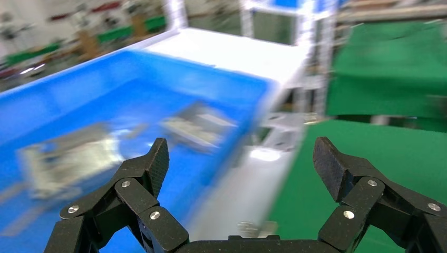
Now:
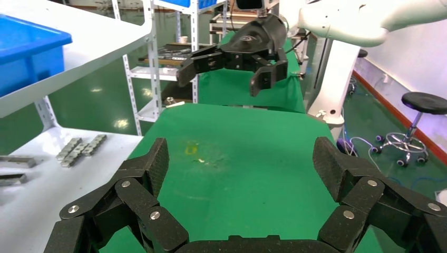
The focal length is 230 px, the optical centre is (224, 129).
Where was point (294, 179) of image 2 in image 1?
out of view
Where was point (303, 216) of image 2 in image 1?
out of view
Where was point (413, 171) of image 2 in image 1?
out of view
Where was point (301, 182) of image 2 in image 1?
out of view
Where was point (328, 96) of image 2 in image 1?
out of view
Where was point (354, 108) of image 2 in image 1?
out of view
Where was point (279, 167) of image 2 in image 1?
out of view
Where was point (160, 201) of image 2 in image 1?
hidden
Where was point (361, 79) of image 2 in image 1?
out of view
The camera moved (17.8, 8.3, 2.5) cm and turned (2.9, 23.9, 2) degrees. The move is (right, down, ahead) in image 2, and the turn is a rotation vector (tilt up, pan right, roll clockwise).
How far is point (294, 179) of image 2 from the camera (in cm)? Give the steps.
Match in image 1: out of view, so can't triangulate
Depth ≈ 57.9 cm
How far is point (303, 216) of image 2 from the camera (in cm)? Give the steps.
Match in image 1: out of view, so can't triangulate
Depth ≈ 49.0 cm
